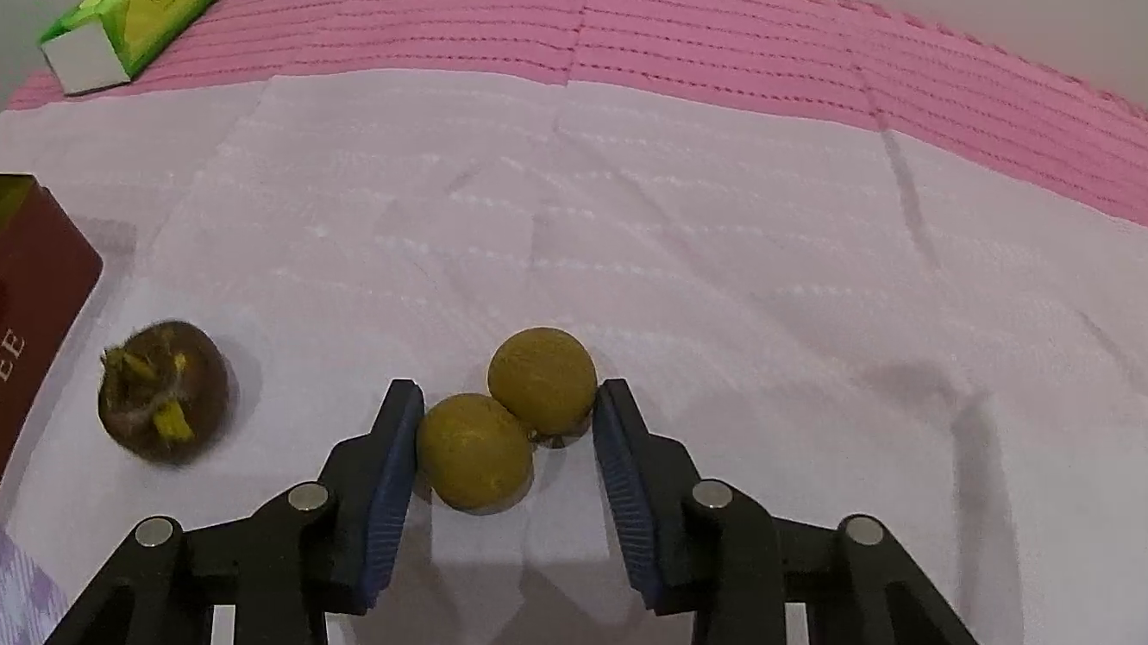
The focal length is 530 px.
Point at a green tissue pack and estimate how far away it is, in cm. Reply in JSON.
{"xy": [104, 41], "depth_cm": 26.0}
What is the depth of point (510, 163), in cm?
19.5
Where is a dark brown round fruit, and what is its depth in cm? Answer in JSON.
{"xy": [541, 376], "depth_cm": 11.5}
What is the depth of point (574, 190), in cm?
18.5
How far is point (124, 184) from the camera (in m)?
0.211
